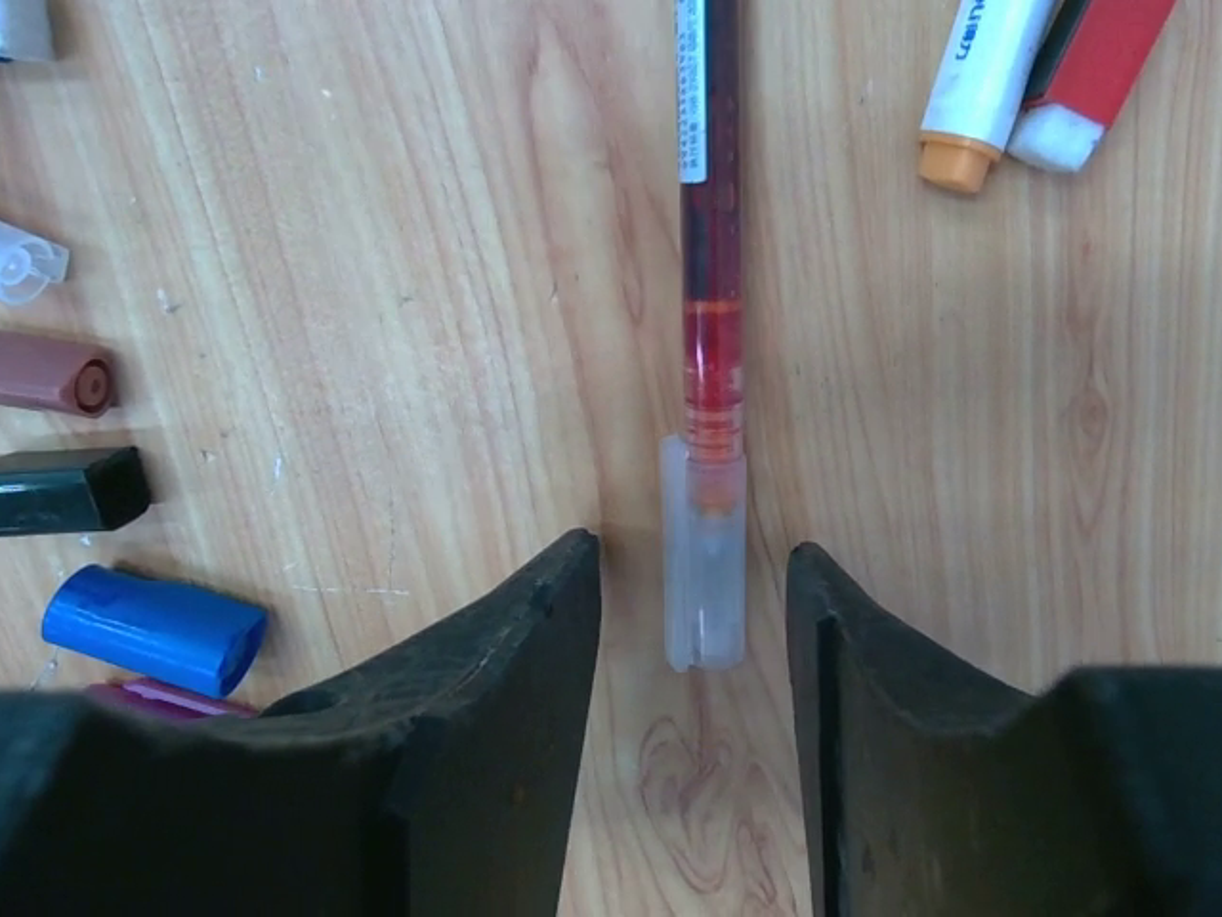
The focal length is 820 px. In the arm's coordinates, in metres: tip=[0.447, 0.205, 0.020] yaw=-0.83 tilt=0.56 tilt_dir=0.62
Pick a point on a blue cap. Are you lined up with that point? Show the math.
Blue cap: at (172, 631)
Where the gripper would land: (690, 552)
Gap right in the picture ≈ -0.092 m
Gap up in the picture ≈ -0.010 m
Picture right, in the arm's axes = (cos(yaw), sin(yaw)) = (cos(-0.83), sin(-0.83)) = (0.675, -0.738)
Picture up, in the arm's axes = (-sin(yaw), cos(yaw)) = (0.738, 0.675)
Move = gap right × picture right + gap up × picture up = -0.092 × (0.675, -0.738) + (-0.010) × (0.738, 0.675) = (-0.069, 0.061) m
New position = tip + move = (0.447, 0.205) + (-0.069, 0.061) = (0.378, 0.266) m
Distance to move = √((-0.069)² + 0.061²) = 0.092 m
Lined up (within 0.02 m)? 0.092 ≥ 0.02, so no
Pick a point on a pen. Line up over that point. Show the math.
Pen: at (699, 457)
Where the gripper would land: (690, 552)
Gap right in the picture ≈ 0.002 m
Gap up in the picture ≈ 0.020 m
Picture right, in the arm's axes = (cos(yaw), sin(yaw)) = (cos(-0.83), sin(-0.83)) = (0.675, -0.738)
Picture up, in the arm's axes = (-sin(yaw), cos(yaw)) = (0.738, 0.675)
Move = gap right × picture right + gap up × picture up = 0.002 × (0.675, -0.738) + 0.020 × (0.738, 0.675) = (0.016, 0.012) m
New position = tip + move = (0.447, 0.205) + (0.016, 0.012) = (0.463, 0.217) m
Distance to move = √(0.016² + 0.012²) = 0.02000 m
Lined up before moving (within 0.02 m)? 0.02000 ≥ 0.02, so no
